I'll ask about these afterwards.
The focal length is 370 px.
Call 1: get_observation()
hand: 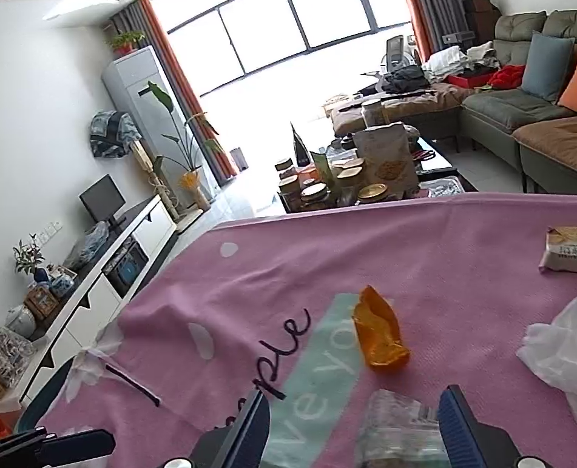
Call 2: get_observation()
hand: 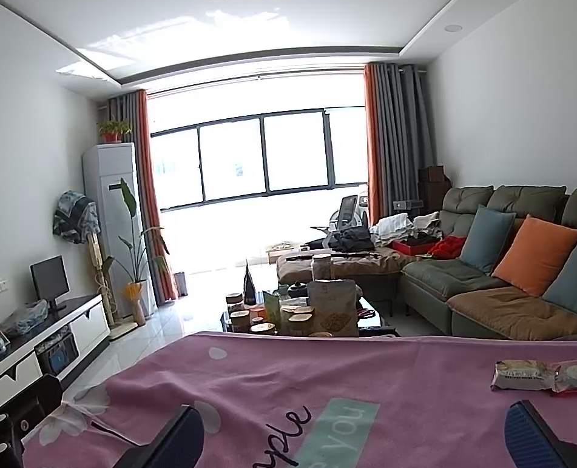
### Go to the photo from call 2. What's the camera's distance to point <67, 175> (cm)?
291

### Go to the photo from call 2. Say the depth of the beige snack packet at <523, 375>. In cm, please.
27

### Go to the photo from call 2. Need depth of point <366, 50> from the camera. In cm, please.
328

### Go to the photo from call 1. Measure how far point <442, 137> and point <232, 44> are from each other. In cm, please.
320

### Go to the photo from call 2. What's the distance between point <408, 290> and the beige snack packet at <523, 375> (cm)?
198

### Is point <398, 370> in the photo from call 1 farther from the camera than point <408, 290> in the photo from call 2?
No

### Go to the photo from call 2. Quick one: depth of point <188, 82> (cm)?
358

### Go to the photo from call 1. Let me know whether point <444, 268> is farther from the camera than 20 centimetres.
Yes

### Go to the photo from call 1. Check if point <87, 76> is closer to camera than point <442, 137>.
No

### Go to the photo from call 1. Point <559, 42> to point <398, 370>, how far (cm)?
200

